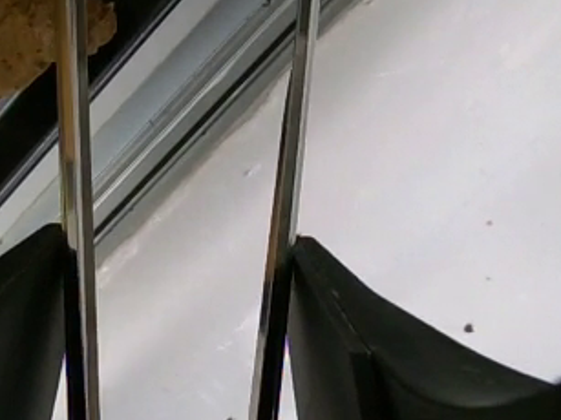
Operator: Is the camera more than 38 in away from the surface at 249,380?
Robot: no
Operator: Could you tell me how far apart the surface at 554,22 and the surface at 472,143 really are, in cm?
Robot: 7.0 cm
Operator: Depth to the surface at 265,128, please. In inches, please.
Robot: 12.7 in
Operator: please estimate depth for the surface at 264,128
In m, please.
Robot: 0.324 m
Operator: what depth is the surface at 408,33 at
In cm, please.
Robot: 32.4 cm
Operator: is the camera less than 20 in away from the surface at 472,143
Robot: yes
